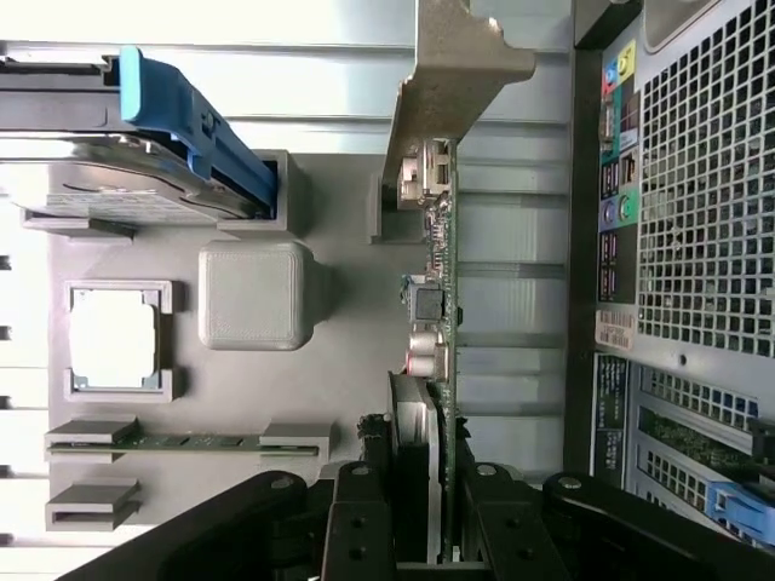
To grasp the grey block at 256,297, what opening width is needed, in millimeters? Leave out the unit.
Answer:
28
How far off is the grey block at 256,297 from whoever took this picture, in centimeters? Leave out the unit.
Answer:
12.2
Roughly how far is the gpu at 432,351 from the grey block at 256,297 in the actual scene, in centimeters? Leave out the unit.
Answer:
5.5
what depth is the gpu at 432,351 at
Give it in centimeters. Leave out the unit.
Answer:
14.5
